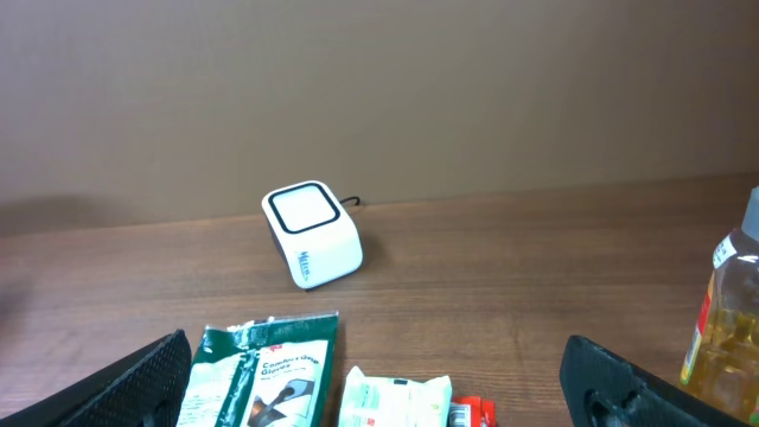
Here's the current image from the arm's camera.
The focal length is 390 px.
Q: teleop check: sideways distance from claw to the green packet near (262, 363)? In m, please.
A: left by 0.10 metres
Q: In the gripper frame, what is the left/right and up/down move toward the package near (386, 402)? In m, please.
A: right by 0.01 metres and down by 0.16 metres
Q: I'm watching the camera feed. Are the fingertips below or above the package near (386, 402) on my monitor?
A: above
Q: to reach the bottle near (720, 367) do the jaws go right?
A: yes
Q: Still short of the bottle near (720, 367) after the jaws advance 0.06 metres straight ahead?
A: yes
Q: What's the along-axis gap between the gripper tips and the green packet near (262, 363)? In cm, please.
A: 17 centimetres
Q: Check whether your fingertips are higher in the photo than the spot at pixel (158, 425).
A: yes
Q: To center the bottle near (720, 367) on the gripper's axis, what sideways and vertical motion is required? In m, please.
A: right by 0.20 metres and down by 0.10 metres
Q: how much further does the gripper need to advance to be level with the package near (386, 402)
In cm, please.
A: 12 centimetres
